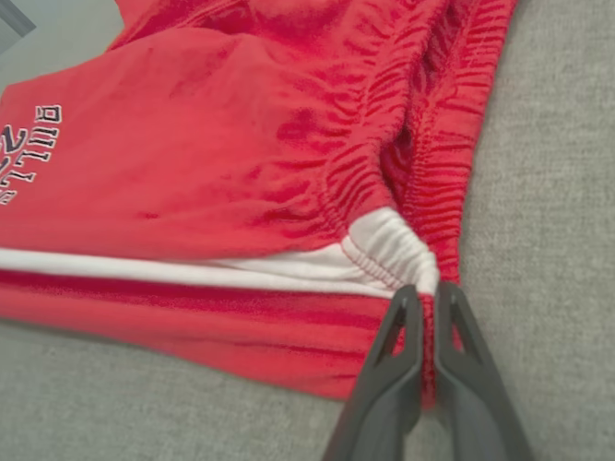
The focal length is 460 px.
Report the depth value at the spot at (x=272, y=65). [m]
About 0.173 metres from the camera.
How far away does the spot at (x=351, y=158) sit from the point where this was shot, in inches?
Its depth is about 5.2 inches.
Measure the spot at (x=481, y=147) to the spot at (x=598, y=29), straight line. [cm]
I'd say 5.3 centimetres.
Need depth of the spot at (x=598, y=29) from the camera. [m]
0.125 metres.
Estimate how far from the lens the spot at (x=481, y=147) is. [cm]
The depth is 12.4 centimetres.
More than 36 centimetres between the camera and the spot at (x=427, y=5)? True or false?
false
